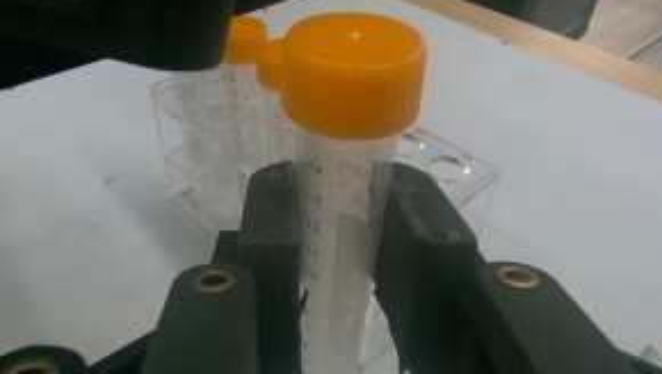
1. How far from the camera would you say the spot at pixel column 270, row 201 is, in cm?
Looks like 8.4 centimetres.
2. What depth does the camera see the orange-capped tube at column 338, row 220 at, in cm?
Its depth is about 8.0 centimetres.
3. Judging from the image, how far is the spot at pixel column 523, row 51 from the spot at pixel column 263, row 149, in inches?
Estimated: 13.1 inches.
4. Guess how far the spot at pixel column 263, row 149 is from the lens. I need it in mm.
214 millimetres from the camera.
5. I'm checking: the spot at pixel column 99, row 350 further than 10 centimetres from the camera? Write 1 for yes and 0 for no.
1
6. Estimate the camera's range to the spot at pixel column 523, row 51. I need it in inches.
Around 18.0 inches.
